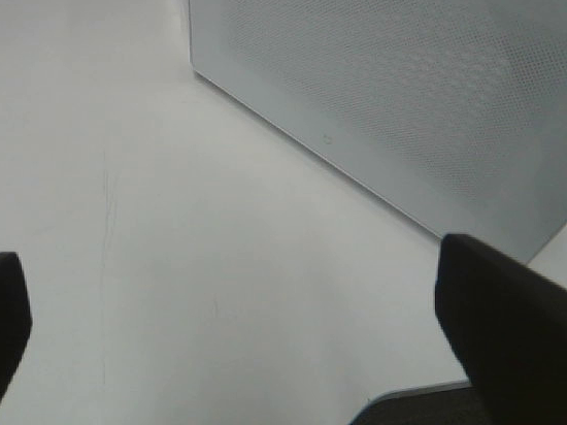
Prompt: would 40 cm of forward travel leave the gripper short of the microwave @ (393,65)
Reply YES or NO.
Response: NO.

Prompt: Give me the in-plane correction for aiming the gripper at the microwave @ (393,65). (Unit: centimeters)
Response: 11.3 cm to the right / 0.5 cm up.

